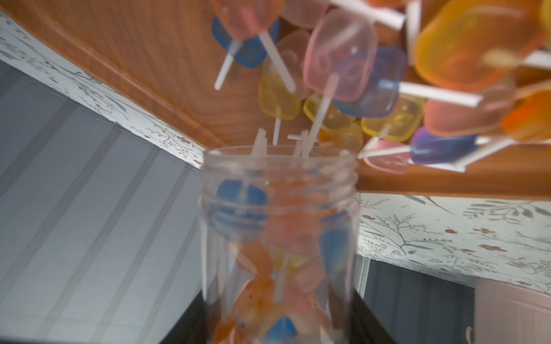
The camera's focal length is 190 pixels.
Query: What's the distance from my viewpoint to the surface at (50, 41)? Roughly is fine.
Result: About 12 cm.
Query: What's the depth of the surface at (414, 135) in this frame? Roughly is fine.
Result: About 8 cm.
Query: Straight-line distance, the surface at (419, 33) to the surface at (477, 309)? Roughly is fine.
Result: About 41 cm.
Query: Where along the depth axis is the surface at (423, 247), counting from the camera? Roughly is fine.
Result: About 26 cm.
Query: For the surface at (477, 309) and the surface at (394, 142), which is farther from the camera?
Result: The surface at (477, 309).
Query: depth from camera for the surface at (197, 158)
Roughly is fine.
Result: About 28 cm.
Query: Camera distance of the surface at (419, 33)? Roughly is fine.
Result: About 5 cm.
